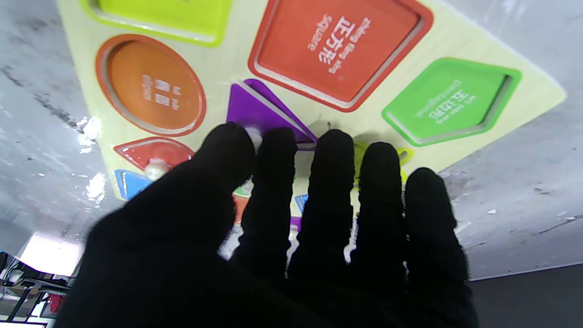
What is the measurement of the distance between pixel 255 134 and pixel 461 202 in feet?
0.535

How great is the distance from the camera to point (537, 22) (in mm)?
80

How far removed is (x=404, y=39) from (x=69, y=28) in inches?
4.69

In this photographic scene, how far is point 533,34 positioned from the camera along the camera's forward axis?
8.3 centimetres

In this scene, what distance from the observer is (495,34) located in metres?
0.084

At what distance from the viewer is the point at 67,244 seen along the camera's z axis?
0.372m

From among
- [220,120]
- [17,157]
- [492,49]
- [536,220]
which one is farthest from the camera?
[536,220]

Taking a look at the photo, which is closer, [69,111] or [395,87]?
[395,87]

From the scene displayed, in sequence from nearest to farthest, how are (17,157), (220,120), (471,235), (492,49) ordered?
(492,49)
(220,120)
(17,157)
(471,235)

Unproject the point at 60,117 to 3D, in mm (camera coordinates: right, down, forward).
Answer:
(-130, -24, 137)

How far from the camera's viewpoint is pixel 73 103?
12.7 centimetres

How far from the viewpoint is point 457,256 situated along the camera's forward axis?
0.321ft

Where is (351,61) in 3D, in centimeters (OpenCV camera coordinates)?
(2.2, -3.7, 9.2)

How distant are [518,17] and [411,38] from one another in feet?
0.112

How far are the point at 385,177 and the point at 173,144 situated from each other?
0.114 m

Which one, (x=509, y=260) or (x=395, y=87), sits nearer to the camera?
(x=395, y=87)

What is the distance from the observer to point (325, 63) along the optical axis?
0.093 meters

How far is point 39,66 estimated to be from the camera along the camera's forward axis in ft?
0.358

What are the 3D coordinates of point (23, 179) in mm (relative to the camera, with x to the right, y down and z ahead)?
(-228, 16, 206)

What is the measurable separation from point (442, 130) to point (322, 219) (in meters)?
0.071

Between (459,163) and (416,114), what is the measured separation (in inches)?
2.37

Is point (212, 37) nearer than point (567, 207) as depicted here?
Yes

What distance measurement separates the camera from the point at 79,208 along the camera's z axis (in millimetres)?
248
